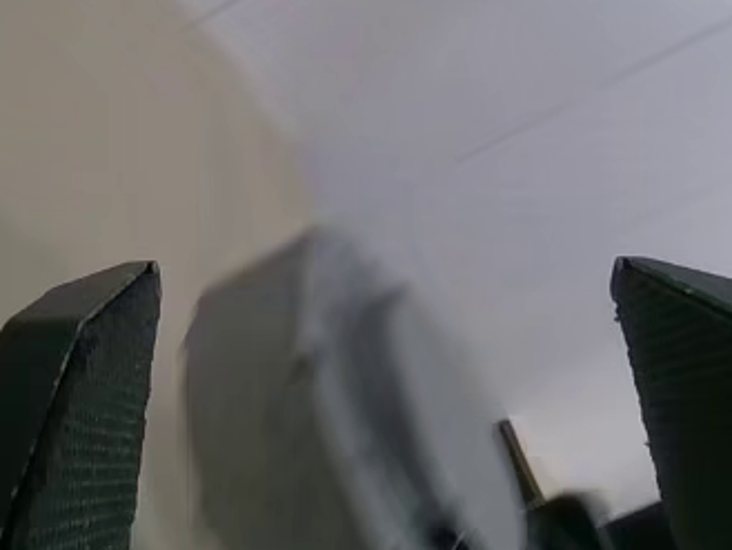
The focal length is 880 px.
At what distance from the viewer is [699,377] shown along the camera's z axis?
87mm

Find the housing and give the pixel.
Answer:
(337, 497)

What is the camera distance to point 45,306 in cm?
8.3

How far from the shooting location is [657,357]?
0.318 feet

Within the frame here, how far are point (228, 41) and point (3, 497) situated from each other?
65.8 centimetres

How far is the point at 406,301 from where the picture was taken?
6.42 inches

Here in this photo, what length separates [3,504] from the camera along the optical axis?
0.061 m

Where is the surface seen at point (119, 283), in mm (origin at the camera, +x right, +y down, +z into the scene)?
(-26, 1, 91)

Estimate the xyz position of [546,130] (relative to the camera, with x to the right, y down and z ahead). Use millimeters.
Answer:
(197, -160, 966)

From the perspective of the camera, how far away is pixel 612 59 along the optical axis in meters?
0.886

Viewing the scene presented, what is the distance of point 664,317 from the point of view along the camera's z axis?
0.095 metres

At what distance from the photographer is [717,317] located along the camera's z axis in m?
0.082
